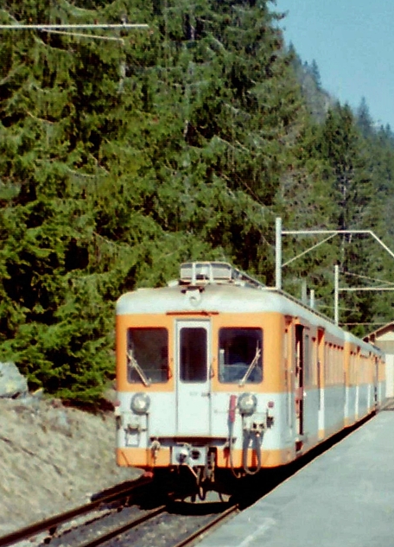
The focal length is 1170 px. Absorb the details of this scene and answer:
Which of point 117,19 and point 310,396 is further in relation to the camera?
point 117,19

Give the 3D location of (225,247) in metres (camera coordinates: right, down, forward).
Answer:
(1.02, -0.90, 41.10)

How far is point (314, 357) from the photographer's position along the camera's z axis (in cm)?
1923

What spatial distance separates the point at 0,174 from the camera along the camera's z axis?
76.5 feet

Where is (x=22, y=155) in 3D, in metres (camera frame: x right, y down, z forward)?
(-3.40, -2.30, 23.13)

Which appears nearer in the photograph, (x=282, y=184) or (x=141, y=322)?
(x=141, y=322)

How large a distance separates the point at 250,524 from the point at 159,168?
2495cm

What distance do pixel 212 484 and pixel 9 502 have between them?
2.90 meters

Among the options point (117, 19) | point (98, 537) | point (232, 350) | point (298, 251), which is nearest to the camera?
point (98, 537)

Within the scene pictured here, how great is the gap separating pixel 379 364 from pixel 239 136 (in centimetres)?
1286

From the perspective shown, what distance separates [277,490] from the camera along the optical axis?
52.3 ft

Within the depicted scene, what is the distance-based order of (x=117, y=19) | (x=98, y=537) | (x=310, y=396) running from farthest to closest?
(x=117, y=19), (x=310, y=396), (x=98, y=537)

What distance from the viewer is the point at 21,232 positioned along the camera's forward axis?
2101cm

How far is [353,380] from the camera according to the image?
3026 centimetres

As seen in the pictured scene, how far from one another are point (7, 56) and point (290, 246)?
28045mm

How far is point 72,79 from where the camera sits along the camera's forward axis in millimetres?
24915

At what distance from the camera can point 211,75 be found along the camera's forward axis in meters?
40.0

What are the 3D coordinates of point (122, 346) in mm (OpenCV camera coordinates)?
(-992, 978, 15641)

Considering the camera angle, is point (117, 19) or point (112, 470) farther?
point (117, 19)

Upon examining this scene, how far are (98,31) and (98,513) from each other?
13.4 m

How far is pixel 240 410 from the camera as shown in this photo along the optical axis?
14891 mm

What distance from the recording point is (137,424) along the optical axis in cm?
1516

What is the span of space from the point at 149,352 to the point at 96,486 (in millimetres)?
4556
